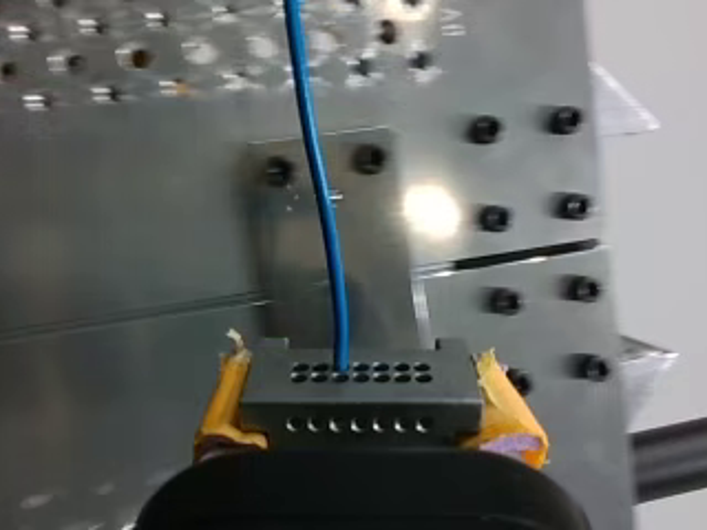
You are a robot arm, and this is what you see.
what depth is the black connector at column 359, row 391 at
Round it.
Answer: 11cm, roughly.
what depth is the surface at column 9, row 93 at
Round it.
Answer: 20cm, roughly.
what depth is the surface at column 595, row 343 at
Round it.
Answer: 24cm, roughly.
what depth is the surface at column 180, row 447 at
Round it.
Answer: 22cm, roughly.
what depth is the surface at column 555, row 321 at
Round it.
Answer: 24cm, roughly.
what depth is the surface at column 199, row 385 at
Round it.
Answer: 22cm, roughly.
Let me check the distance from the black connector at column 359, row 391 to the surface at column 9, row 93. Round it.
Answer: ~15cm
